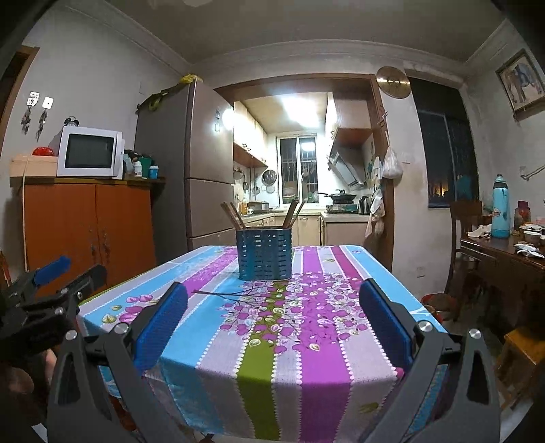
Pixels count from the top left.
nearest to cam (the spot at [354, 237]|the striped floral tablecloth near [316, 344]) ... the striped floral tablecloth near [316, 344]
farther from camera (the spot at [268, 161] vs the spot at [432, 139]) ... the spot at [268, 161]
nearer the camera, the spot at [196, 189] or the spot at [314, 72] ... the spot at [196, 189]
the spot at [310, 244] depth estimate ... 3.42 metres
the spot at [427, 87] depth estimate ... 1.36 metres
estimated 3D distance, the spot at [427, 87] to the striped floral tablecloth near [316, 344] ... 2.48 metres
